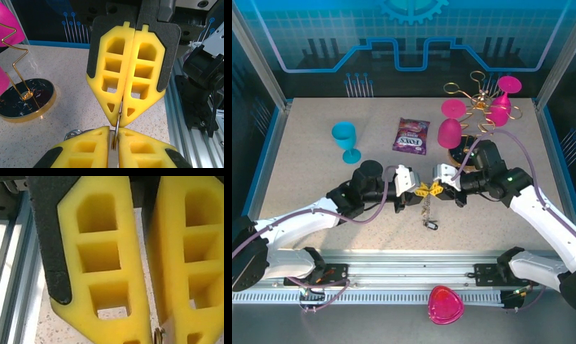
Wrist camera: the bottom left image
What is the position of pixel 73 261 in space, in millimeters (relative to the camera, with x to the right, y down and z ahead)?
(-10, 0, 87)

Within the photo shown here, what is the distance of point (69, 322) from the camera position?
3.45 inches

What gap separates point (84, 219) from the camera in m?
0.09

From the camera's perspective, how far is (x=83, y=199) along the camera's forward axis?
0.09 metres

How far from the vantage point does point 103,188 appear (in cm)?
8.8

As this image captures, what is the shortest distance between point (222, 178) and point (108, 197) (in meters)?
0.03

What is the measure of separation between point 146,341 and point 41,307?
0.28 metres

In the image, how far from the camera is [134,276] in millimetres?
88

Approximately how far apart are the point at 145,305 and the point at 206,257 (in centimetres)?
2.5

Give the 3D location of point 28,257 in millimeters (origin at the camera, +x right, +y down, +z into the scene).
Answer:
(-98, -2, 395)

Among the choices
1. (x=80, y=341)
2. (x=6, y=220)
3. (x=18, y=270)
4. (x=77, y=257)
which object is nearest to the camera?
(x=77, y=257)

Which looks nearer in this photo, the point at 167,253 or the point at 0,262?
the point at 167,253

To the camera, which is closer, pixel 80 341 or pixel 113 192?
pixel 113 192

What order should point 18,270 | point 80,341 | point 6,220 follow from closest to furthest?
point 80,341, point 18,270, point 6,220

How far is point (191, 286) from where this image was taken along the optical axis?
0.09 m

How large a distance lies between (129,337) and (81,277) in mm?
21

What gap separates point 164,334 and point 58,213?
0.167 feet

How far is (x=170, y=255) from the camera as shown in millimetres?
89

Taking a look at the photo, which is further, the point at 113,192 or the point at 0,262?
the point at 0,262

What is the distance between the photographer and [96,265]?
9.5 centimetres

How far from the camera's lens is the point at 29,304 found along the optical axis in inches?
14.12

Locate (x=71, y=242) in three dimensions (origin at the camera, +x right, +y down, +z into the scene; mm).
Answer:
(-11, -5, 87)

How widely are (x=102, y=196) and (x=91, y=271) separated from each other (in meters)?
0.02
